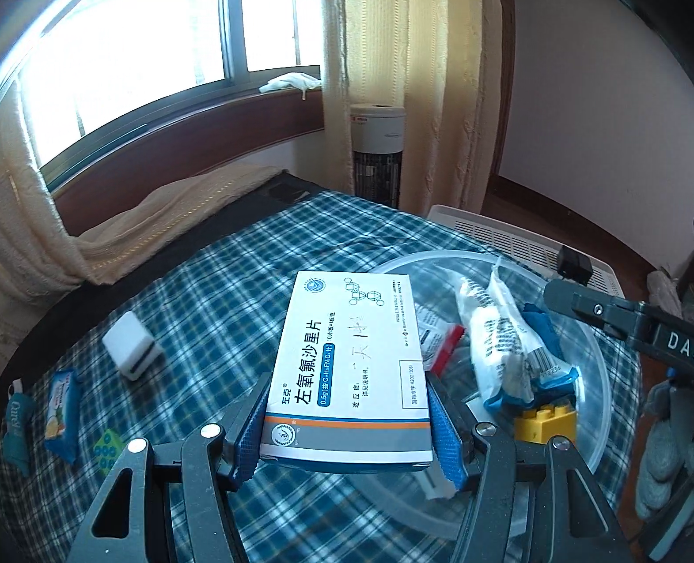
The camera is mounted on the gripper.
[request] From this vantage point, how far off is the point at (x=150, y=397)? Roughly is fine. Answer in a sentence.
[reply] The image puts the point at (x=150, y=397) at a depth of 7 inches.
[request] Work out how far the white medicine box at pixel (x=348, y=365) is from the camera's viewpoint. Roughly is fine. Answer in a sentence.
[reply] The z-distance from the camera to the white medicine box at pixel (x=348, y=365) is 4 inches.
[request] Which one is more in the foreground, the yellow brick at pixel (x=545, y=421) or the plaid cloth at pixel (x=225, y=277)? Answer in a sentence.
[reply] Depth-wise, of the yellow brick at pixel (x=545, y=421) and the plaid cloth at pixel (x=225, y=277), the nearer is the yellow brick.
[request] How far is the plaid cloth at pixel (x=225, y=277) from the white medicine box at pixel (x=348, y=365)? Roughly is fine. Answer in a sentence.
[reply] From the plaid cloth at pixel (x=225, y=277) to the white medicine box at pixel (x=348, y=365) it is 9 inches.
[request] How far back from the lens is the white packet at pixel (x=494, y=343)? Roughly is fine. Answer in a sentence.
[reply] From the viewpoint of this photo, the white packet at pixel (x=494, y=343) is 5 inches away.
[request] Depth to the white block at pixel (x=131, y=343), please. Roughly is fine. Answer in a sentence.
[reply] The white block at pixel (x=131, y=343) appears at a camera distance of 7 inches.
